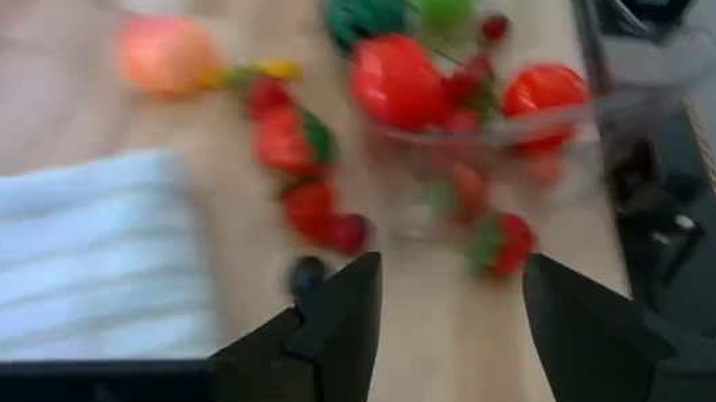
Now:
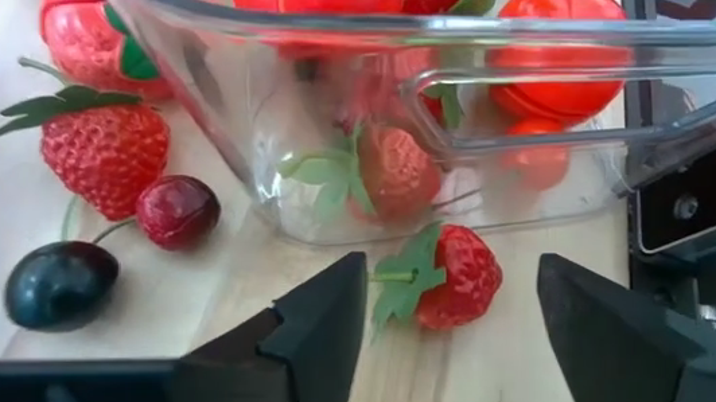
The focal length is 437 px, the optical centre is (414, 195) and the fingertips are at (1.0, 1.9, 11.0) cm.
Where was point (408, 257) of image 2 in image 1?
[482, 234]
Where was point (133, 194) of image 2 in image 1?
[323, 229]
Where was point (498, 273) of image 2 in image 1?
[537, 233]
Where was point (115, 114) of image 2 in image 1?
[311, 189]
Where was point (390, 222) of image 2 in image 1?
[464, 220]
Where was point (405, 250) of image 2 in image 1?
[479, 232]
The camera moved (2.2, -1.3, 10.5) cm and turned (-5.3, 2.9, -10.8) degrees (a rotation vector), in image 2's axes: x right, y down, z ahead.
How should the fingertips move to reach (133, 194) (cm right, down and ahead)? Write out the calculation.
In image 1: (323, 229)
Lens distortion: small
Without the rotation = (323, 229) rotated by (5.3, -2.9, 10.8) degrees = (299, 169)
Parallax in x = 299 - 133 = 166 px
Pixels from centre = 299 - 414 = -115 px
Depth = (focal length * move right - pixels from centre * move ahead) / parallax = (437 * 2.2 - (-115) * 10.5) / 166 = (961.4 - (-1207.5)) / 166 = 2168.9 / 166 = 13.1 cm
Right of the camera = (x - centre x) * depth / focal length = (133 - 414) * 13.1 / 437 = -8.4 cm
Down from the camera = (y - centre y) * depth / focal length = (194 - 195) * 13.1 / 437 = 0.0 cm
From the fingertips = (right, down, depth) - fingertips = (-8.4, 0.0, 13.1) - (1.0, 1.9, 11.0) = (-9.4, -1.9, 2.1) cm
Between the fingers? no
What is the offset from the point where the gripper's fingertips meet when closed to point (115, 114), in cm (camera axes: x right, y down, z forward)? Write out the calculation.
In image 1: (311, 189)
Lens distortion: small
Without the rotation = (311, 189) rotated by (5.3, -2.9, 10.8) degrees = (293, 127)
Parallax in x = 293 - 115 = 178 px
Pixels from centre = 293 - 414 = -121 px
Depth = (focal length * move right - pixels from centre * move ahead) / parallax = (437 * 2.2 - (-121) * 10.5) / 178 = (961.4 - (-1270.5)) / 178 = 2231.9 / 178 = 12.5 cm
Right of the camera = (x - centre x) * depth / focal length = (115 - 414) * 12.5 / 437 = -8.6 cm
Down from the camera = (y - centre y) * depth / focal length = (114 - 195) * 12.5 / 437 = -2.3 cm
From the fingertips = (right, down, depth) - fingertips = (-8.6, -2.3, 12.5) - (1.0, 1.9, 11.0) = (-9.6, -4.2, 1.5) cm
Between the fingers? no
